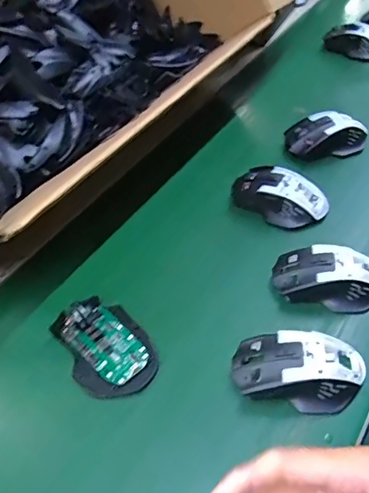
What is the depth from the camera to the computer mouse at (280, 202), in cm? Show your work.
Edges: (239, 176), (323, 220)
Physical span across the line of sight: about 11.5 cm
Span in pixels = sqrt((323 - 239)^2 + (220 - 176)^2) = 95 px
Focal length: about 480 px
Depth = focal length * physical span / span in pixels = 480 * 11.5 / 95 = 58.1 cm
